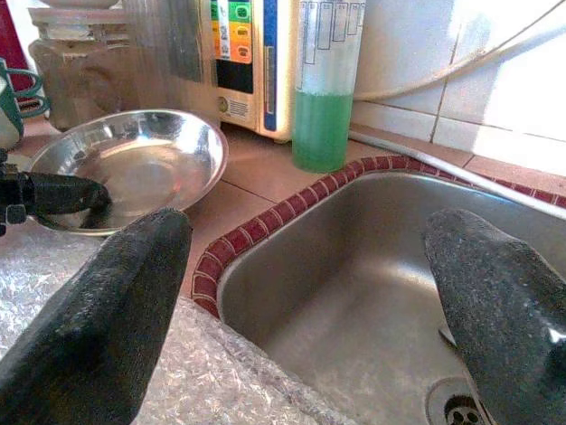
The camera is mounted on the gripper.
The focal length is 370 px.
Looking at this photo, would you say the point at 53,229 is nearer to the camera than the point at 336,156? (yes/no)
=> Yes
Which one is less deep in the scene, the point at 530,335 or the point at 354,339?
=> The point at 530,335
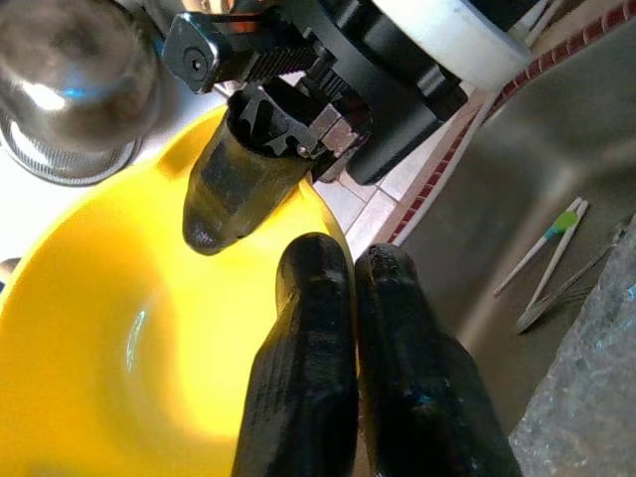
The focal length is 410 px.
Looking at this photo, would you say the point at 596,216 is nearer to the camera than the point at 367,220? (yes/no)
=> Yes
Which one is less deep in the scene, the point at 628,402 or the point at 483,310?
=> The point at 628,402
